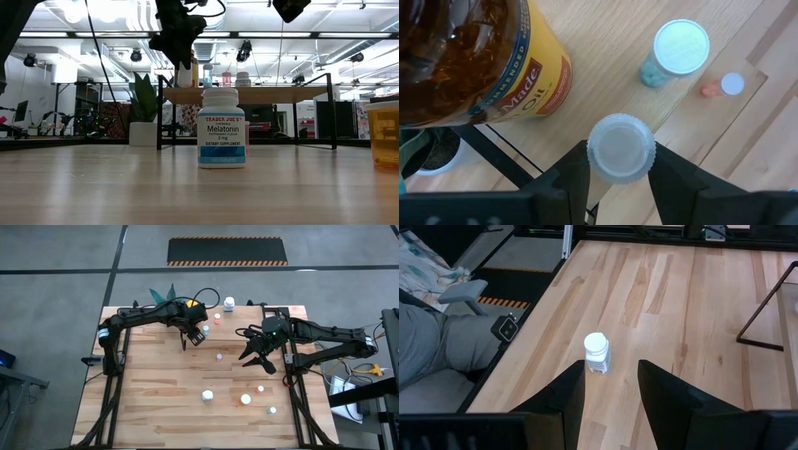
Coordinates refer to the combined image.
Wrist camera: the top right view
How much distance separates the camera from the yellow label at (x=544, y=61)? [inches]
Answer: Around 3.7 inches
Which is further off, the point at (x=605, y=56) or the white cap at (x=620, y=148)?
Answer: The point at (x=605, y=56)
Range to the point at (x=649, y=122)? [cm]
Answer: Around 15.3 centimeters
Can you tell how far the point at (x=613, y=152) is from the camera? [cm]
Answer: Around 8.7 centimeters
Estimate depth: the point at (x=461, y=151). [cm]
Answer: Around 25.3 centimeters
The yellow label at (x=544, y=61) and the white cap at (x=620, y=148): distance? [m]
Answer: Around 0.053 meters
